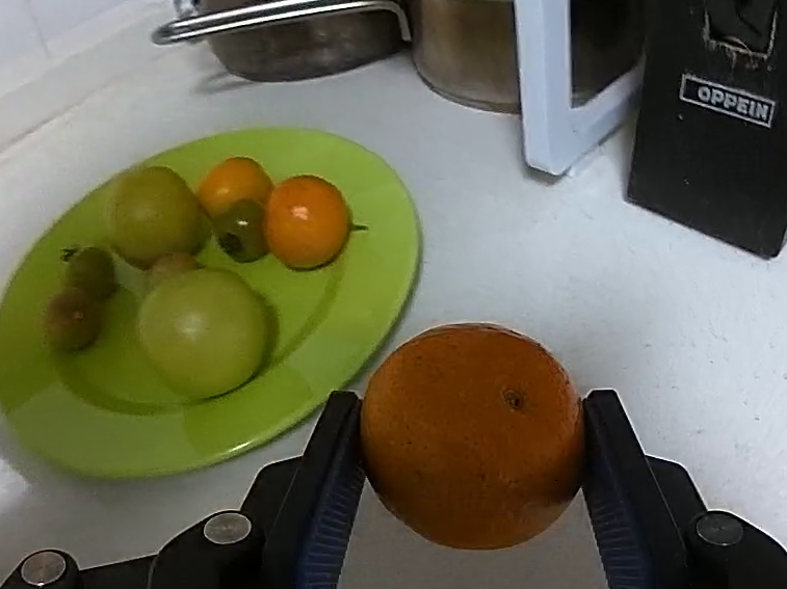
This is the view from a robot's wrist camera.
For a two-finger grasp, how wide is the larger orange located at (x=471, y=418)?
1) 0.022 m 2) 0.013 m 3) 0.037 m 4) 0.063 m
3) 0.037 m
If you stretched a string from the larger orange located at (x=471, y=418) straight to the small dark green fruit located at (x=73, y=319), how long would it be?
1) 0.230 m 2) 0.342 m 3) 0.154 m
1) 0.230 m
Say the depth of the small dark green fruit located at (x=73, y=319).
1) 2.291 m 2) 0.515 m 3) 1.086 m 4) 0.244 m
4) 0.244 m
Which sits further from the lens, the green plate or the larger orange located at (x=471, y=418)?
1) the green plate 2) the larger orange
1) the green plate
